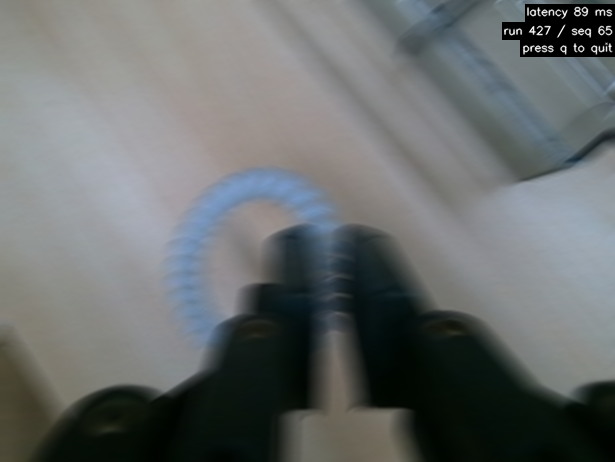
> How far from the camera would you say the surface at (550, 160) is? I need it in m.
Looking through the camera, the surface at (550, 160) is about 0.120 m away.
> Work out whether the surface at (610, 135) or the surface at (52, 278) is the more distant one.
Checking the surface at (610, 135) against the surface at (52, 278), the farther from the camera turns out to be the surface at (52, 278).
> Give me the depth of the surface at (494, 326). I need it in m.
The camera sees the surface at (494, 326) at a depth of 0.157 m.
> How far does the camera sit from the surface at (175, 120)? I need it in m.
Along the camera's viewing axis, the surface at (175, 120) is 0.167 m out.
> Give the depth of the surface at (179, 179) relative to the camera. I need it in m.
The estimated depth of the surface at (179, 179) from the camera is 0.165 m.
